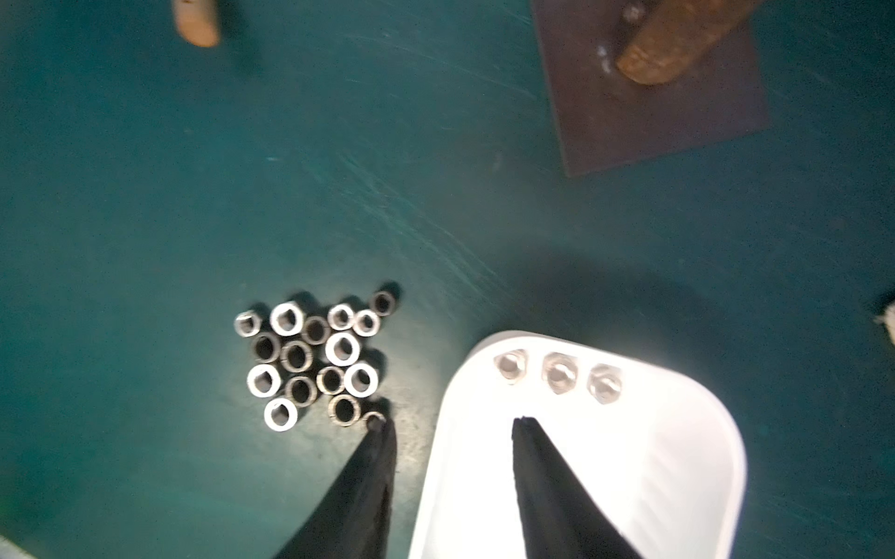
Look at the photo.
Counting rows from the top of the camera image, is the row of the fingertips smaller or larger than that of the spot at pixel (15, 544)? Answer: smaller
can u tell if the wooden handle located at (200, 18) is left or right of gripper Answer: left
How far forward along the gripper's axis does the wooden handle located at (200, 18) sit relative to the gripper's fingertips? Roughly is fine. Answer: 20 centimetres
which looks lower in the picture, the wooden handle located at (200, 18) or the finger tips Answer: the finger tips
